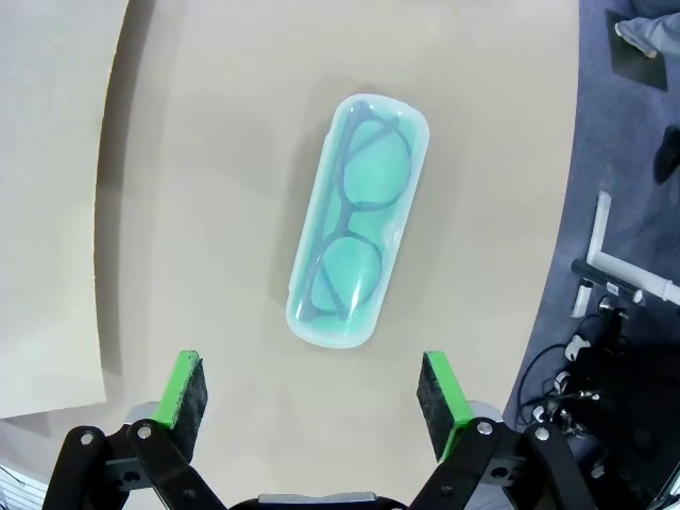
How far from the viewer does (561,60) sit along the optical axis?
9.52 inches

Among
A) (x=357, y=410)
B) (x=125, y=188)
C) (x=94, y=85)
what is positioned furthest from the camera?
(x=357, y=410)

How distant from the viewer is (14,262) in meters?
0.181

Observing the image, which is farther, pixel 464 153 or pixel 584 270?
pixel 584 270

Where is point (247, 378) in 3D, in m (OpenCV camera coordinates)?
(-0.073, 0.090, 0.282)

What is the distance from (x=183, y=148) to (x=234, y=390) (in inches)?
7.31

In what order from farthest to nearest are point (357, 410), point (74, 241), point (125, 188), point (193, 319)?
1. point (357, 410)
2. point (193, 319)
3. point (125, 188)
4. point (74, 241)

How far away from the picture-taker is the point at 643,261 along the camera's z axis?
4.234ft

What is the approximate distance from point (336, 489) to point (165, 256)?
0.858 ft

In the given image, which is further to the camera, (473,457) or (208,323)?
(208,323)

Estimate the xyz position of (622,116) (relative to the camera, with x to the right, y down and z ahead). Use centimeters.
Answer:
(109.0, -56.6, 112.4)

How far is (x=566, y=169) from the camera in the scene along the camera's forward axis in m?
0.264

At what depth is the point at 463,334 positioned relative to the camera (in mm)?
290

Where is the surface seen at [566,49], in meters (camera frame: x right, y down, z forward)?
(0.184, -0.174, 0.240)

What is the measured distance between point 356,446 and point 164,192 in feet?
0.847

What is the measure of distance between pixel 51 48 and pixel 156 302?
0.193 metres

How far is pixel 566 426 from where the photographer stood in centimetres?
135.4

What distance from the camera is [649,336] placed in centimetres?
127.7

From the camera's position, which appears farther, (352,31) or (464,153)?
(464,153)

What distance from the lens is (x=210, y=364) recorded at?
0.277m

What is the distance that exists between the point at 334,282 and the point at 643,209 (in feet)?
5.313

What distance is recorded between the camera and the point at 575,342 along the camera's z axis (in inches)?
50.58

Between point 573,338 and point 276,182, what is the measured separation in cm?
148.5
